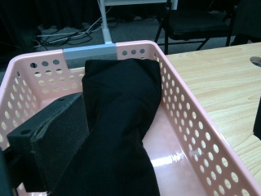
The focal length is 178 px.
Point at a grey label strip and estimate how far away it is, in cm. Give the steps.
Location: (90, 53)
Endpoints: (63, 54), (115, 48)
Apparent size = √((115 − 63)² + (54 − 48)²) = 52 px
Actual size ≈ 7.8 cm
Depth = focal length × actual size ÷ apparent size = 178 × 7.8 ÷ 52 = 26.7 cm
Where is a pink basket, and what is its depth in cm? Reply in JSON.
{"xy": [195, 127], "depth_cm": 20.9}
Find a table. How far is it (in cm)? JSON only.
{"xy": [235, 82], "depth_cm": 37.1}
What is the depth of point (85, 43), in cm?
168.1
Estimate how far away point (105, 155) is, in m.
0.166
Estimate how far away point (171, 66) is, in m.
0.250
